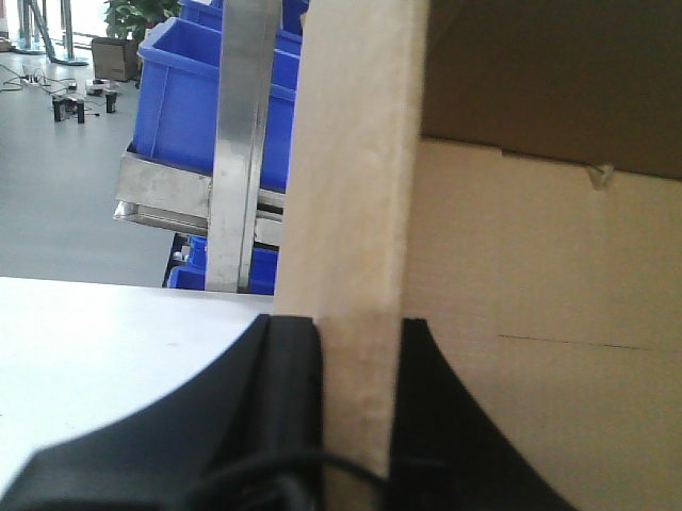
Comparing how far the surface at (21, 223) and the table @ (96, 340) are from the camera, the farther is the surface at (21, 223).
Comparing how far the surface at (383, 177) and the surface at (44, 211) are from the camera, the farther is the surface at (44, 211).
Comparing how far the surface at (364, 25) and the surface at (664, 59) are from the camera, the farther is the surface at (664, 59).
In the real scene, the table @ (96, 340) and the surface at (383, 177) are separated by 65.8cm, point to point.
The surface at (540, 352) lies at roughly 33.9cm from the camera.
